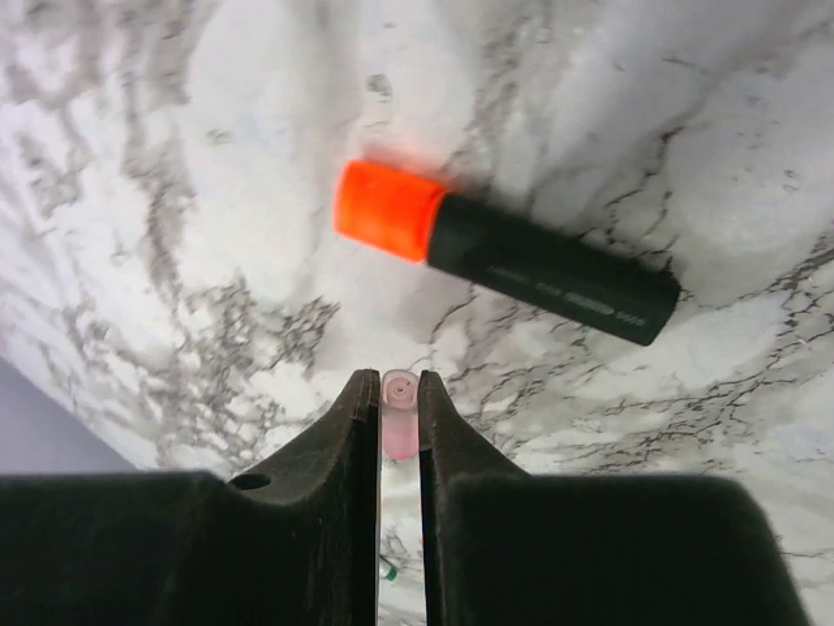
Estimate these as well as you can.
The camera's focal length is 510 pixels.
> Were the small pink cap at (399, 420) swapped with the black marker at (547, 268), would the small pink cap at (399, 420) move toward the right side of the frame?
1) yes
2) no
1) yes
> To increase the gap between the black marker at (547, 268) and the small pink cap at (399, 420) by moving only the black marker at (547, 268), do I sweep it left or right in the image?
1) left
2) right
2) right
